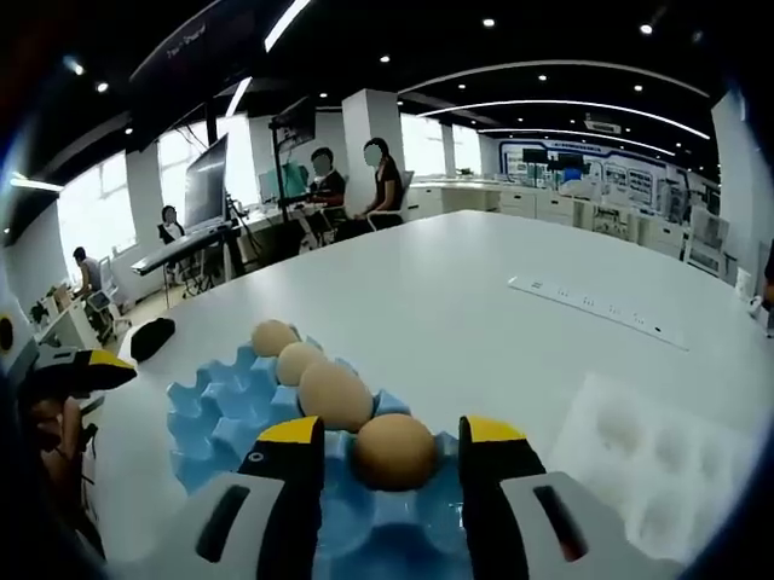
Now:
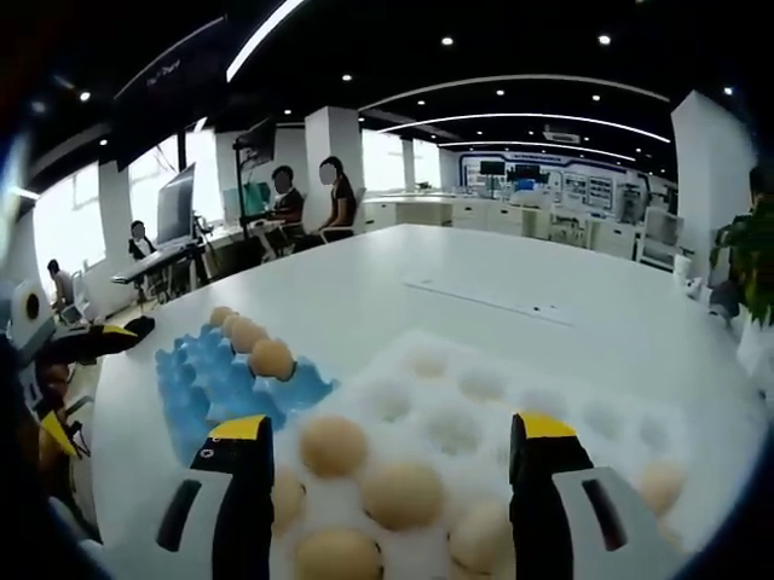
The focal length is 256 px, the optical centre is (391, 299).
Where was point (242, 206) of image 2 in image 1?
[281, 187]
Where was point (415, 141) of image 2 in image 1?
[454, 127]
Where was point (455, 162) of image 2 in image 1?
[495, 149]
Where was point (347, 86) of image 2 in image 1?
[385, 68]
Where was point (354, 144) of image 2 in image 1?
[394, 128]
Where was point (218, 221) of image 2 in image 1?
[254, 205]
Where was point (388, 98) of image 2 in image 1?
[428, 81]
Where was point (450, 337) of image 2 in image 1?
[596, 368]
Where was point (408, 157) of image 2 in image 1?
[447, 143]
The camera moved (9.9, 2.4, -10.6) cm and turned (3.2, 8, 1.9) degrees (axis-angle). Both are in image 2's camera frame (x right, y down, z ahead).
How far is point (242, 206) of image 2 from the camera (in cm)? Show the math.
Same point in image 1: (281, 187)
Lens distortion: too large to triangulate
Depth by eye ≈ 157.2 cm
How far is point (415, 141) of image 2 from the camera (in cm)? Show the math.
Same point in image 1: (454, 127)
Lens distortion: too large to triangulate
Depth by eye ≈ 591.0 cm
